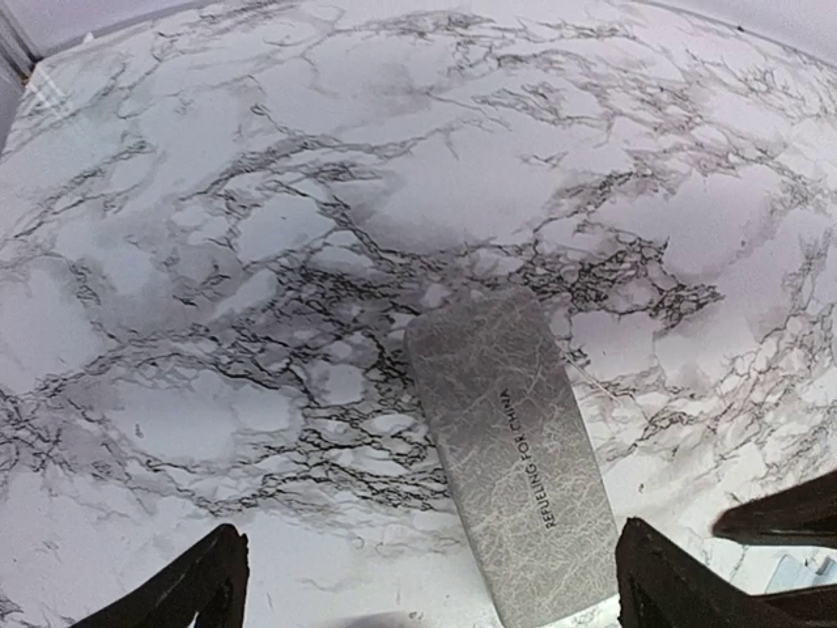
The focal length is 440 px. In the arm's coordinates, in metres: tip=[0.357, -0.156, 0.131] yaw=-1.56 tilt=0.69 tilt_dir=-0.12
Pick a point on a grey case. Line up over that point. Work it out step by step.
Grey case: at (495, 393)
Spot straight below the gripper: (405, 489)
Gap right in the picture ≈ 0.038 m
Gap up in the picture ≈ 0.046 m
Picture right, in the arm's axes = (cos(yaw), sin(yaw)) = (cos(-1.56), sin(-1.56)) = (0.011, -1.000)
Picture up, in the arm's axes = (-sin(yaw), cos(yaw)) = (1.000, 0.011)
Move = gap right × picture right + gap up × picture up = 0.038 × (0.011, -1.000) + 0.046 × (1.000, 0.011) = (0.046, -0.037) m
Target = tip + move = (0.357, -0.156) + (0.046, -0.037) = (0.403, -0.193) m
Length of the move = √(0.046² + (-0.037)²) = 0.059 m
Lined up to begin with (within 0.02 m)? 0.059 ≥ 0.02, so no
